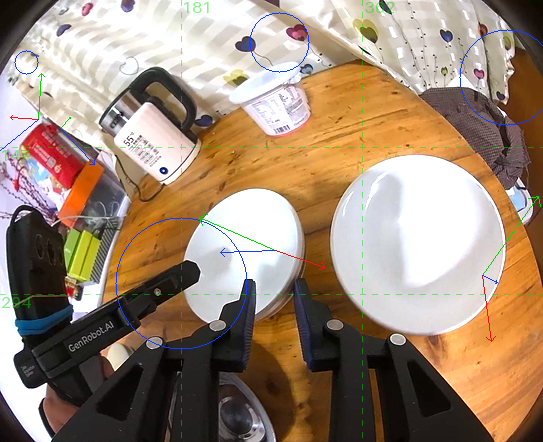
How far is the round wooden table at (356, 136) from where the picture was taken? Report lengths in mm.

229 mm

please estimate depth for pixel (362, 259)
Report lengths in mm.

116 mm

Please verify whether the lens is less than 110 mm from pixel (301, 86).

nope

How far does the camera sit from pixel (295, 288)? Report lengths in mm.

111 mm

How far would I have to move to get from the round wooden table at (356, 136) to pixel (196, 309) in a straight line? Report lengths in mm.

260 mm

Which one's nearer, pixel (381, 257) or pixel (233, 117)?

pixel (381, 257)

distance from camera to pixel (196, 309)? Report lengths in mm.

151 mm

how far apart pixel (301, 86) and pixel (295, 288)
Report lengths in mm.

278 mm

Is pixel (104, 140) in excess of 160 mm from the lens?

yep

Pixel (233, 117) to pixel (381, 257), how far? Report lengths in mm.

470 mm

